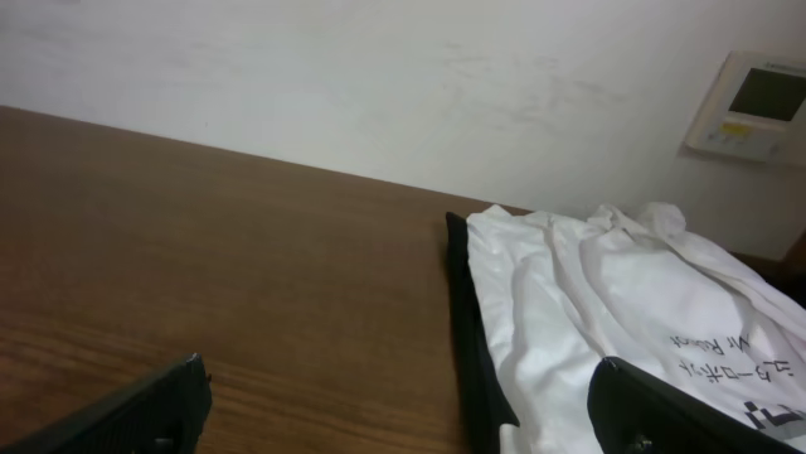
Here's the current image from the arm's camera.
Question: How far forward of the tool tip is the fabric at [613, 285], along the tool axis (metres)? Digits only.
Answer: 0.26

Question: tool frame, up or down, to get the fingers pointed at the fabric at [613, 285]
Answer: down

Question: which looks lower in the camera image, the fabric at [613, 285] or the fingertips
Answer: the fingertips

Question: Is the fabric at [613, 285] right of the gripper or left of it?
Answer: right

